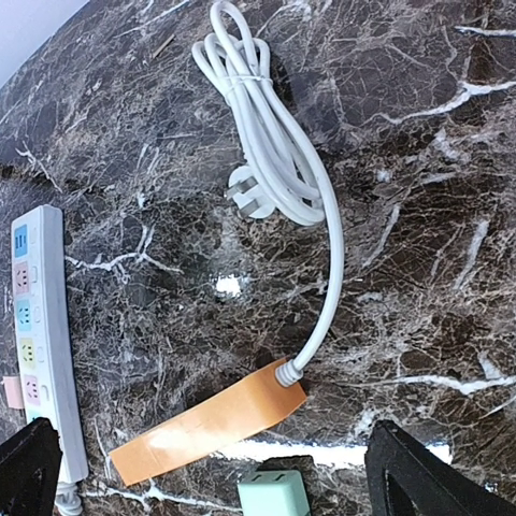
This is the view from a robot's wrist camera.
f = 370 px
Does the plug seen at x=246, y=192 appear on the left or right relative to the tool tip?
Right
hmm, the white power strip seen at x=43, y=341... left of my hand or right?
Left
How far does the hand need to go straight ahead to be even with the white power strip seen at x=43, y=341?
20.9 centimetres
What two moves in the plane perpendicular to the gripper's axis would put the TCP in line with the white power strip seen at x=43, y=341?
17.4 centimetres to the left; 13.5 centimetres down
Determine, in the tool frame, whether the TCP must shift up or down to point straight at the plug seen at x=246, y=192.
Up
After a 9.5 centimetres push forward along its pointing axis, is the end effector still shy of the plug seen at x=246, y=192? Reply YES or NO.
YES
